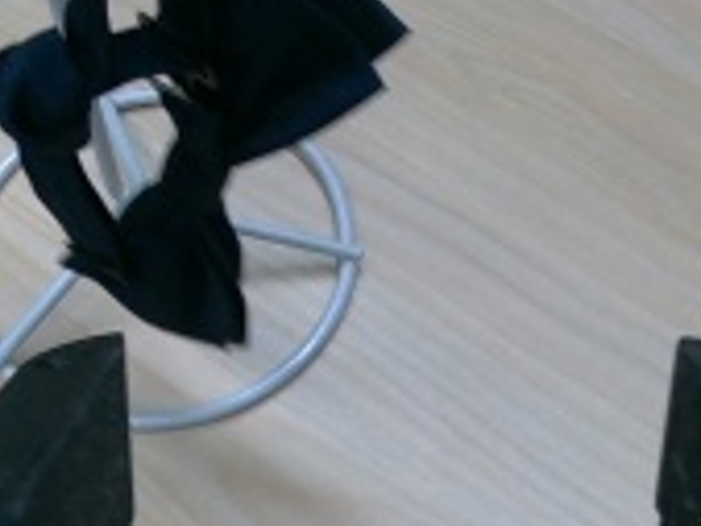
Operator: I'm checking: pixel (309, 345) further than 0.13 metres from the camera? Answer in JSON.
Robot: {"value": true}
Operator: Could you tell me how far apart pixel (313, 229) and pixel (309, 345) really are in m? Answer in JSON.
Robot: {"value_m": 0.047}
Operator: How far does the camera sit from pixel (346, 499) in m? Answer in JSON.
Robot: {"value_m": 0.266}
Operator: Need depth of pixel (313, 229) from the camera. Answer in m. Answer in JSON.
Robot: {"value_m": 0.318}
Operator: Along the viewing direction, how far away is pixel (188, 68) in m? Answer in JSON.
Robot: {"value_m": 0.183}
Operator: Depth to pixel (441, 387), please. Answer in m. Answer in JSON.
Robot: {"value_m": 0.288}
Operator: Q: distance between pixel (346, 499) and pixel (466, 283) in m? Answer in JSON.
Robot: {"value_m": 0.087}
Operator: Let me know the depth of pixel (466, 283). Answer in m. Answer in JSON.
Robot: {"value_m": 0.309}
